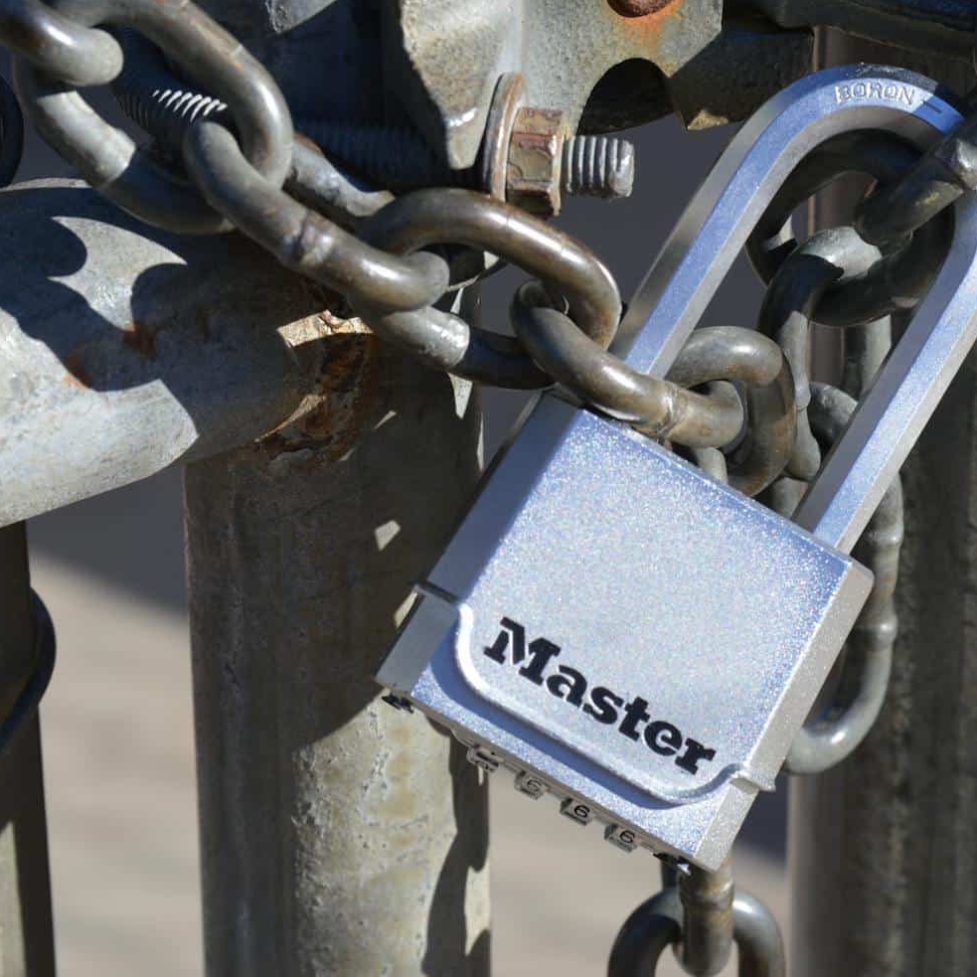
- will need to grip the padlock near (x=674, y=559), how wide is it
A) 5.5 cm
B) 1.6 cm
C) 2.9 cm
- A)
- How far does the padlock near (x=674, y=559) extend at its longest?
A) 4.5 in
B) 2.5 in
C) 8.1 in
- A)
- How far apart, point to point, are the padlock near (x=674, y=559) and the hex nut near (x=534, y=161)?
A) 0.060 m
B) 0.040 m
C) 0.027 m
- A)
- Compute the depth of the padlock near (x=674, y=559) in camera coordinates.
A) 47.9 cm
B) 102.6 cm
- A)
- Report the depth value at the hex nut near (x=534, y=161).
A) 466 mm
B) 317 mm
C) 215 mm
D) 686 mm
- A)
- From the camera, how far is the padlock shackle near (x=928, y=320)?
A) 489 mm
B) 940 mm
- A)
